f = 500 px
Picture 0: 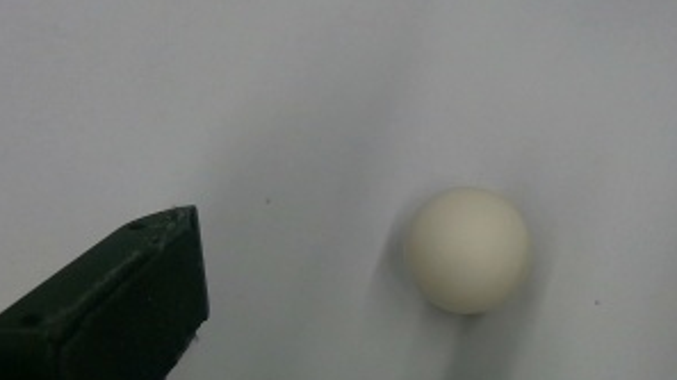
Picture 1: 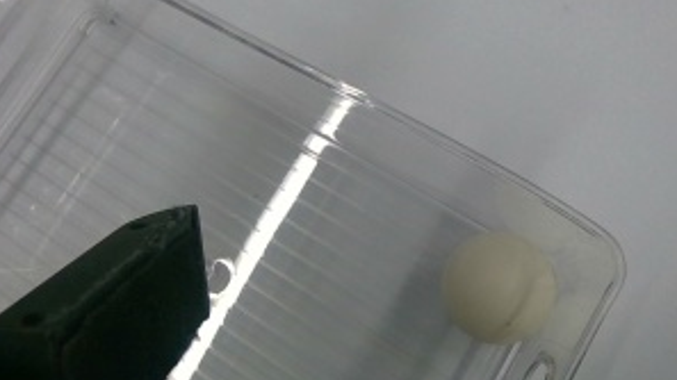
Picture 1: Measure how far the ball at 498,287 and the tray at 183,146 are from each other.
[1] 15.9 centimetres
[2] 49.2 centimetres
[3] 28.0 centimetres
1
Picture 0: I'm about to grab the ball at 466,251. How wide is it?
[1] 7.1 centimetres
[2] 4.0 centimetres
2
